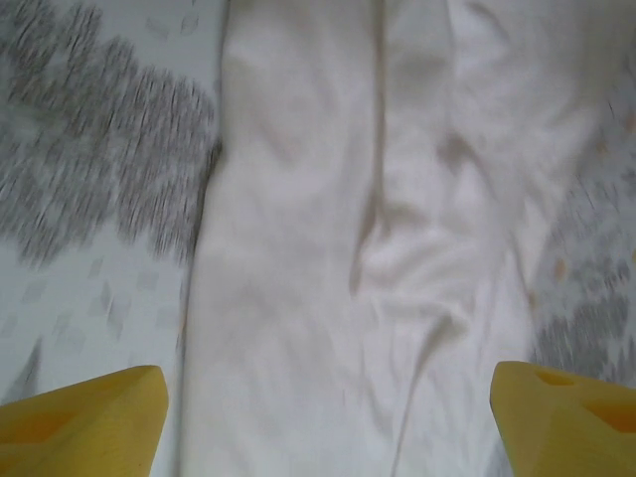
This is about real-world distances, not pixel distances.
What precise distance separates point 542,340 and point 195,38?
1.079 ft

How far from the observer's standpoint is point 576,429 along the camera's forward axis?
0.06m

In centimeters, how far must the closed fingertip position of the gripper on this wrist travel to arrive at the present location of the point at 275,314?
10.2

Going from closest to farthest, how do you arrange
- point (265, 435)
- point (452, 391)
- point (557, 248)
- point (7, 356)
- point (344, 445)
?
1. point (7, 356)
2. point (265, 435)
3. point (344, 445)
4. point (452, 391)
5. point (557, 248)

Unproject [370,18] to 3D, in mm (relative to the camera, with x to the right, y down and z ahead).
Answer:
(23, -104, 181)

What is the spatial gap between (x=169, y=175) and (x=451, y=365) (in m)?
0.22

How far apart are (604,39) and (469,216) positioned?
0.542 ft

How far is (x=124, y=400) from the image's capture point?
7.6cm

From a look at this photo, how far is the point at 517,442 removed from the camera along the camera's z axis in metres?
0.08

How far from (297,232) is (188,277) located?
5.4 centimetres

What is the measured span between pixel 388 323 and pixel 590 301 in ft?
0.75

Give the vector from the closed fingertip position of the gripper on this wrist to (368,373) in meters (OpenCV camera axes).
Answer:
(0.026, 0.046, 0.138)

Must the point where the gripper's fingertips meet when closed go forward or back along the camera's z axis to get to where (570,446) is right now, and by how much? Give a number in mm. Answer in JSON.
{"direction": "back", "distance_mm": 29}

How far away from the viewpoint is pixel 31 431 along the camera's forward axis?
7.0cm

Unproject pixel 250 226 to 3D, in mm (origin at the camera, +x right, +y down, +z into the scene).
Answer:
(-32, -6, 176)

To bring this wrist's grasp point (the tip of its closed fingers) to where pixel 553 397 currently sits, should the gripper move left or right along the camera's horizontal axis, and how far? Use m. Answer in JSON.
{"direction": "right", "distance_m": 0.041}

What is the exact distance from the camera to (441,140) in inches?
8.61

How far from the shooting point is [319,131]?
0.18m

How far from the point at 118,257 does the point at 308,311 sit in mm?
93

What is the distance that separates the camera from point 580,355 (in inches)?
13.99

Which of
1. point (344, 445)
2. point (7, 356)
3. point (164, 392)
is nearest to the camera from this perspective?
point (164, 392)

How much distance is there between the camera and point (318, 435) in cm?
22.3

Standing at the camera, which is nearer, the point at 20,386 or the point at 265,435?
the point at 20,386

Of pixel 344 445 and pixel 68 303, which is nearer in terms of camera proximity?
pixel 68 303

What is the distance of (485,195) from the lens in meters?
0.25

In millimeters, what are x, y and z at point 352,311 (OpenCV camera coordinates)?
(17, 40, 215)
